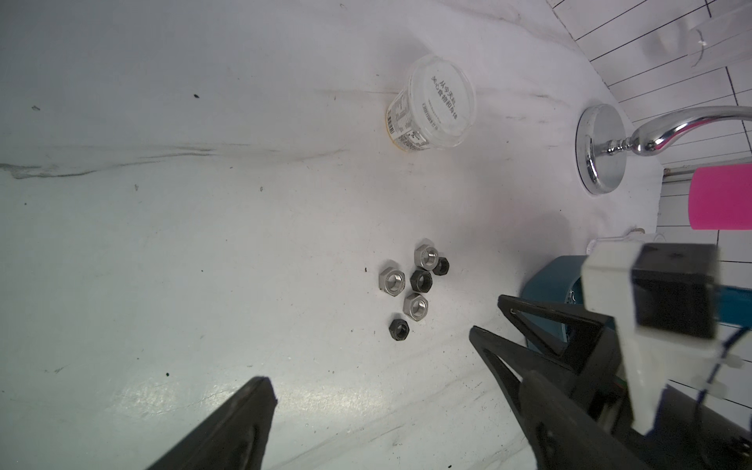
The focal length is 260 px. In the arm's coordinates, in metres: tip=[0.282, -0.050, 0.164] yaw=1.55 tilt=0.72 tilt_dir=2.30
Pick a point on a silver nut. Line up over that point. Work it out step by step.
Silver nut: at (393, 276)
Where the gripper would land: (293, 300)
Gap right in the image ~ 0.097 m
Gap up in the image ~ 0.011 m
Image right, in the arm's axes = (cos(yaw), sin(yaw)) = (cos(1.55), sin(1.55)) = (0.021, 1.000)
Image up, in the arm's axes = (-sin(yaw), cos(yaw)) = (-1.000, 0.021)
Move = gap right * image right + gap up * image up = 0.097 * (0.021, 1.000) + 0.011 * (-1.000, 0.021) = (-0.009, 0.097) m
Target = tip + move = (0.282, -0.050) + (-0.009, 0.097) = (0.273, 0.047) m
Length of the move = sqrt((-0.009)**2 + 0.097**2) = 0.097 m
Lined up already (within 0.02 m)? 0.097 >= 0.02, so no
